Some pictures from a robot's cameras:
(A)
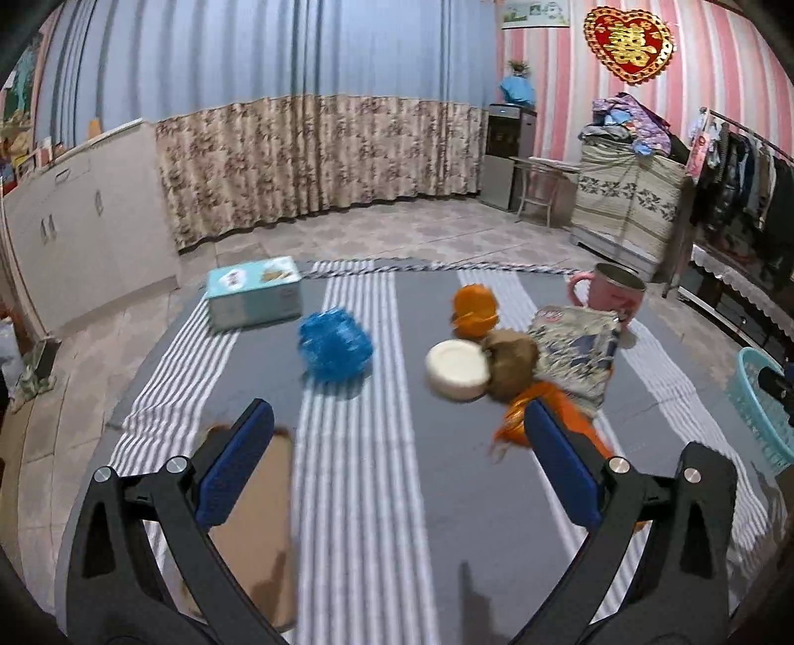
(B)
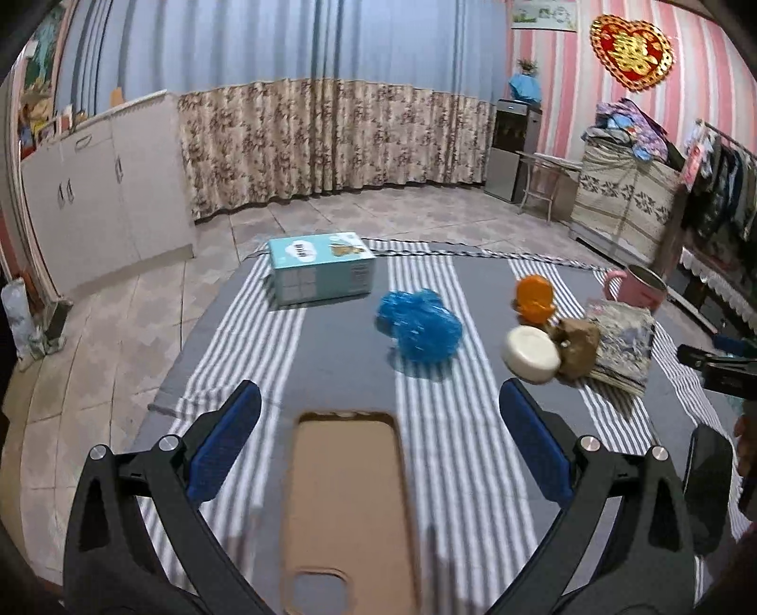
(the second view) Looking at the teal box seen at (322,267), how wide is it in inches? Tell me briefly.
roughly 4.3 inches

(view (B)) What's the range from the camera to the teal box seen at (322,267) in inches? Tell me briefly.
Close to 11.4 inches.

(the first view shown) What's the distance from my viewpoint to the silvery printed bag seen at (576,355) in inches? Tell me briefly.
Close to 9.3 inches.

